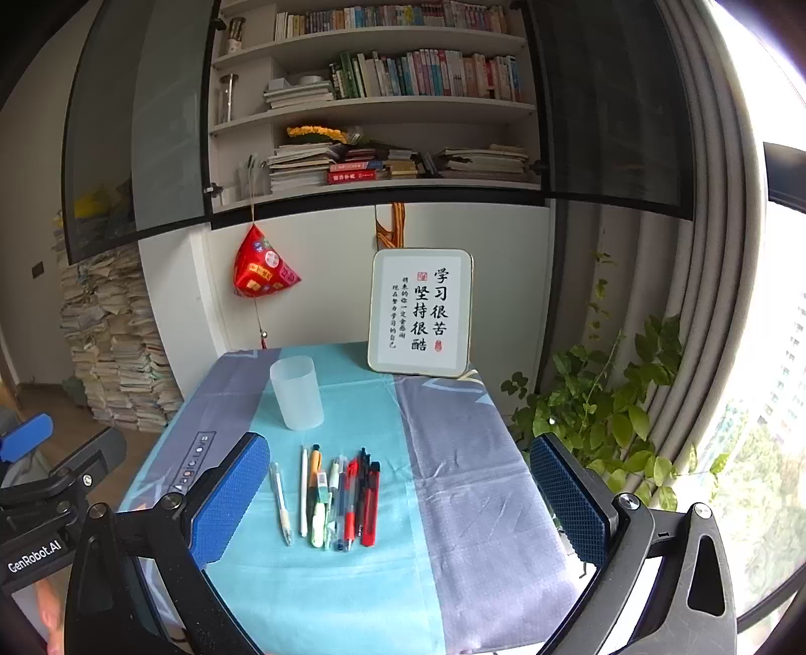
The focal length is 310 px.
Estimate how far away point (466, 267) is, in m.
0.557
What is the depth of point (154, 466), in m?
0.349
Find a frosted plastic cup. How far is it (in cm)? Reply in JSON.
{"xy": [303, 403], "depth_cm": 43.8}
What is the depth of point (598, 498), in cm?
6.4
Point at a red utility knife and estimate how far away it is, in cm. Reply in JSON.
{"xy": [373, 480], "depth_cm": 35.6}
